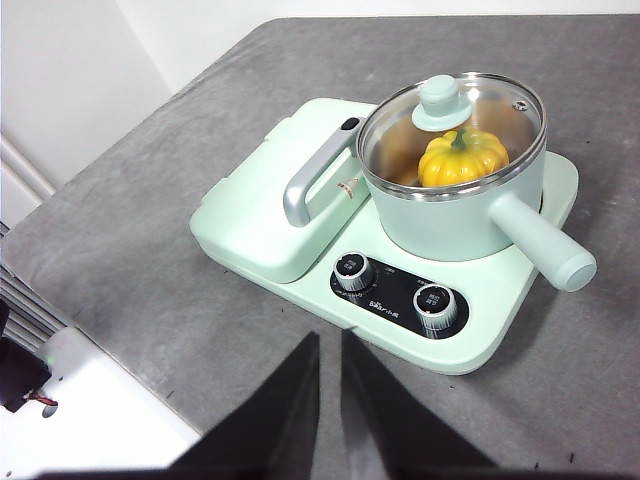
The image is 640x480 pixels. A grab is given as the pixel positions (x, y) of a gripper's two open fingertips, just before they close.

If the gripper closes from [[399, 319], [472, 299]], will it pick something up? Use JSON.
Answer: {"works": true}

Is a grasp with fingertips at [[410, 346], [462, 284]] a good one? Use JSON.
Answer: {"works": false, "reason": "blocked"}

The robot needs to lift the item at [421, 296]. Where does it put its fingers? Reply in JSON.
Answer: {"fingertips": [[403, 316], [469, 304]]}

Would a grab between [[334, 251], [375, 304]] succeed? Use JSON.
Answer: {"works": true}

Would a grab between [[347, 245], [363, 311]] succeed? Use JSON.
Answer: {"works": true}

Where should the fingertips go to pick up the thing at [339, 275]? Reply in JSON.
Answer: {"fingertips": [[346, 246], [365, 310]]}

